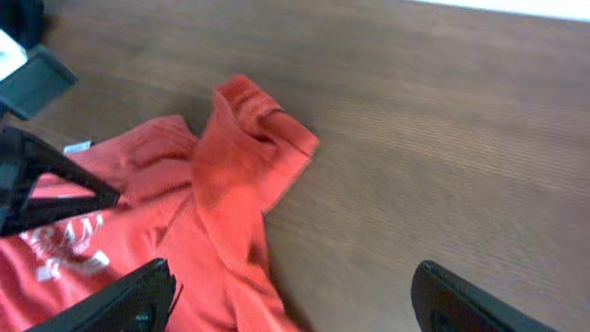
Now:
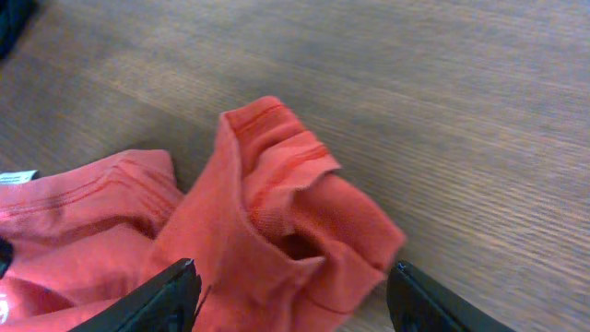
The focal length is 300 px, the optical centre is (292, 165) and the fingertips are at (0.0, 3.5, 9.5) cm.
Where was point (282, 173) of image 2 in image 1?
[251, 111]
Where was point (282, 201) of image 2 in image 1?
[253, 122]
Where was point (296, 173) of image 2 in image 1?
[258, 110]
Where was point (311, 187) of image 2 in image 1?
[266, 116]
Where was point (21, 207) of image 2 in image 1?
[92, 162]
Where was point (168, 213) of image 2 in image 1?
[192, 146]
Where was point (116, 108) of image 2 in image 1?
[139, 92]
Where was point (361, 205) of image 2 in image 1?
[294, 124]
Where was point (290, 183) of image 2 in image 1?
[256, 115]
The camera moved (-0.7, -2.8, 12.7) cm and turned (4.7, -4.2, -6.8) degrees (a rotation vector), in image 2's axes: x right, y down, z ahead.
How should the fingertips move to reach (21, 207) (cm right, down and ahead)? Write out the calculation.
Match in image 1: (92, 162)
Lens distortion: small
With the camera's turn undone = (92, 162) rotated by (-4.7, 4.2, 6.8) degrees = (123, 165)
Shift in x = 123 − 21 = 102 px
Pixels from centre = 123 − 292 = -169 px
Depth = (focal length × move right − pixels from centre × move ahead) ÷ shift = (300 × (-0.7) − (-169) × 12.7) ÷ 102 = (-210 − (-2146.3)) ÷ 102 = 1936.3 ÷ 102 = 19.0 cm
Right of the camera ≈ -17.4 cm
Down from the camera ≈ 2.8 cm
From the fingertips = (right, down, depth) − fingertips = (-17.4, 2.8, 19.0) − (0.0, 3.5, 9.5) = (-17.4, -0.7, 9.5) cm
Would the fingertips close on that exact spot? no
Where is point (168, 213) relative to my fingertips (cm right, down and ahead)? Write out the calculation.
Match in image 1: (192, 146)
Lens distortion: small
With the camera's turn undone = (192, 146) rotated by (-4.7, 4.2, 6.8) degrees = (218, 161)
Shift in y = 161 − 213 = -52 px
Pixels from centre = 161 − 165 = -4 px
Depth = (focal length × move down − pixels from centre × move ahead) ÷ shift = (300 × (-2.8) − (-4) × 12.7) ÷ (-52) = (-840 − (-50.8)) ÷ (-52) = -789.2 ÷ (-52) = 15.2 cm
Right of the camera = (x − centre x) × depth ÷ focal length = (168 − 292) × 15.2 ÷ 300 = -6.3 cm
Down from the camera = (y − centre y) × depth ÷ focal length = (213 − 165) × 15.2 ÷ 300 = 2.4 cm
From the fingertips = (right, down, depth) − fingertips = (-6.3, 2.4, 15.2) − (0.0, 3.5, 9.5) = (-6.3, -1.1, 5.7) cm
Would the fingertips close on that exact spot? no
